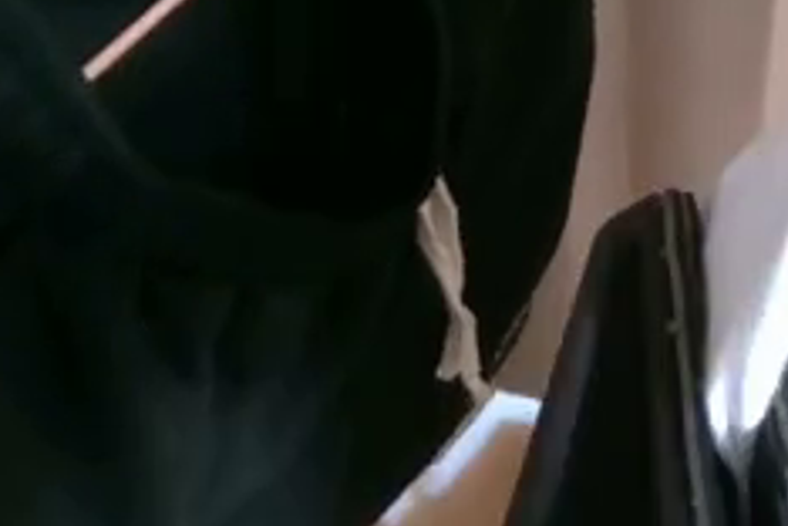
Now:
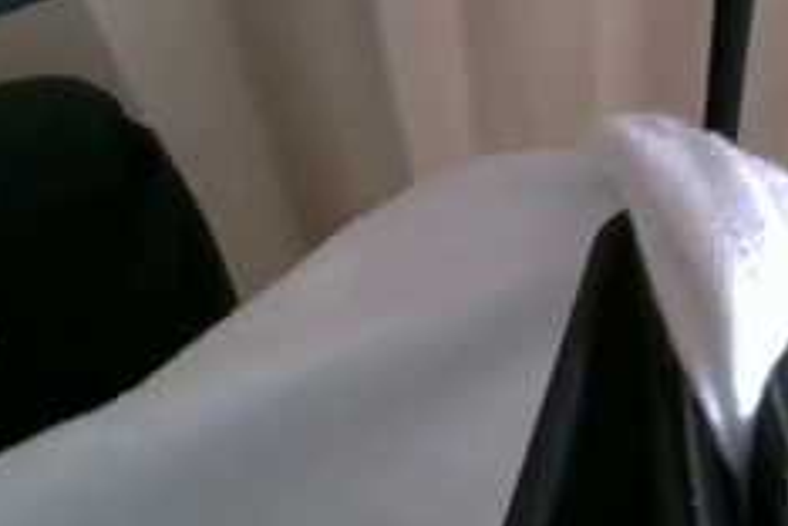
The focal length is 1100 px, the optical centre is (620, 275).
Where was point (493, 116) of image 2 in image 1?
out of view
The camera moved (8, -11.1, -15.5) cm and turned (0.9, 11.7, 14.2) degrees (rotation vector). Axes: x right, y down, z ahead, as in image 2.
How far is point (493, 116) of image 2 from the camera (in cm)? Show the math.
Same point in image 1: out of view, so can't triangulate
Estimated depth ≈ 113.2 cm
